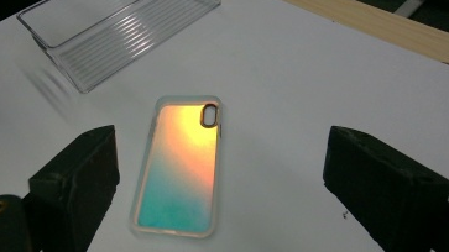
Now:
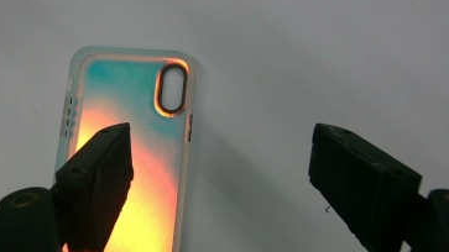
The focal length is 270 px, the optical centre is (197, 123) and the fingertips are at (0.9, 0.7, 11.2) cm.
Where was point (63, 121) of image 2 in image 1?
[147, 135]
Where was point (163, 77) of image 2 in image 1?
[204, 111]
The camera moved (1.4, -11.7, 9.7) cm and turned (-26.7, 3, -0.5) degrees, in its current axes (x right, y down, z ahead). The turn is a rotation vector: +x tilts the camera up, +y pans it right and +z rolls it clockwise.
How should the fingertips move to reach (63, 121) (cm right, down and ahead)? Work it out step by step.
In image 1: (147, 135)
Lens distortion: small
With the camera's turn undone = (147, 135) rotated by (26.7, -3, 0.5) degrees = (127, 1)
Shift in y = 1 - 121 = -120 px
Pixels from centre = 1 - 123 = -122 px
Depth = (focal length * move down - pixels from centre * move ahead) / shift = (270 * (-11.7) - (-122) * 9.7) / (-120) = (-3159 - (-1183.4)) / (-120) = -1975.6 / (-120) = 16.5 cm
Right of the camera = (x - centre x) * depth / focal length = (63 - 197) * 16.5 / 270 = -8.2 cm
Down from the camera = (y - centre y) * depth / focal length = (121 - 123) * 16.5 / 270 = -0.1 cm
Offset = (right, down, depth) - fingertips = (-8.2, -0.1, 16.5) - (0.9, 0.7, 11.2) = (-9.1, -0.8, 5.3) cm
Would the fingertips close on that exact spot? no
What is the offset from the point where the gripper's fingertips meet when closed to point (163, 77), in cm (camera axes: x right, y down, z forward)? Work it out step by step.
In image 1: (204, 111)
Lens distortion: small
With the camera's turn undone = (204, 111) rotated by (26.7, -3, 0.5) degrees = (190, -28)
Shift in y = -28 - 77 = -105 px
Pixels from centre = -28 - 123 = -151 px
Depth = (focal length * move down - pixels from centre * move ahead) / shift = (270 * (-11.7) - (-151) * 9.7) / (-105) = (-3159 - (-1464.7)) / (-105) = -1694.3 / (-105) = 16.1 cm
Right of the camera = (x - centre x) * depth / focal length = (163 - 197) * 16.1 / 270 = -2.0 cm
Down from the camera = (y - centre y) * depth / focal length = (77 - 123) * 16.1 / 270 = -2.7 cm
Offset = (right, down, depth) - fingertips = (-2.0, -2.7, 16.1) - (0.9, 0.7, 11.2) = (-2.9, -3.4, 4.9) cm
Would the fingertips close on that exact spot? no
